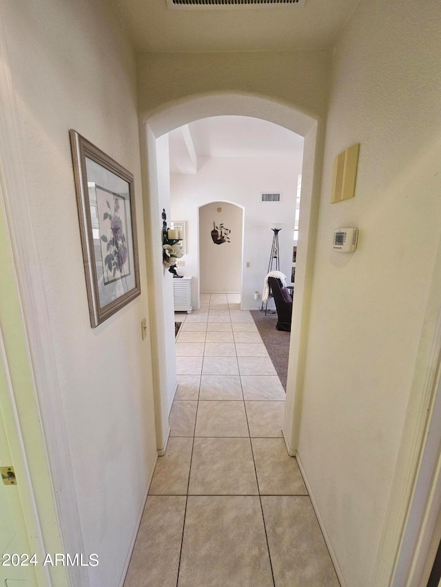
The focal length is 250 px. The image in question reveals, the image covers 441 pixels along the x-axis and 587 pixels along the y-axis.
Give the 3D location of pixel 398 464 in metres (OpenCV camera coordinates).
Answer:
(0.60, 0.58, 0.83)

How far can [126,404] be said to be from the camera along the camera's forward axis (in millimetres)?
1282

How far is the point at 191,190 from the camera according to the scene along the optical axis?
505cm

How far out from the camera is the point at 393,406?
88 centimetres

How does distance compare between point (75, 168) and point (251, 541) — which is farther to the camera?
point (251, 541)

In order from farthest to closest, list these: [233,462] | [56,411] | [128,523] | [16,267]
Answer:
[233,462]
[128,523]
[56,411]
[16,267]

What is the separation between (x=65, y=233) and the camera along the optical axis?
0.78 metres

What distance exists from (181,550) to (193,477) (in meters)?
0.42

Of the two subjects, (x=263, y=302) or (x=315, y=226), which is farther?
(x=263, y=302)

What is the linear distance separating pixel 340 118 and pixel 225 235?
18.6 feet

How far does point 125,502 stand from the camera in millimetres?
1253

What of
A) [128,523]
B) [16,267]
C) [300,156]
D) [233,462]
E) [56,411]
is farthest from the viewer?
[300,156]

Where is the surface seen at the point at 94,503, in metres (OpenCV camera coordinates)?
(-0.48, 0.81, 0.95)

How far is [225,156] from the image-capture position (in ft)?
15.8

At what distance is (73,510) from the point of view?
0.80m

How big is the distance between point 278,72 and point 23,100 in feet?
4.64

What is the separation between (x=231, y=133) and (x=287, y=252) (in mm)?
2635

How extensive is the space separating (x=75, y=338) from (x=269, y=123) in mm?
3579

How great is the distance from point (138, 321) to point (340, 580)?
1.68 m

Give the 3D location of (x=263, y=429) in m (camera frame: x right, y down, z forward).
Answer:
(0.38, 1.21, 2.19)

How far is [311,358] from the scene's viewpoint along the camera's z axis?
64.2 inches

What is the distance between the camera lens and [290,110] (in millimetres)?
1488

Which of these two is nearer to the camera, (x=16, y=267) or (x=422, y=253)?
(x=16, y=267)
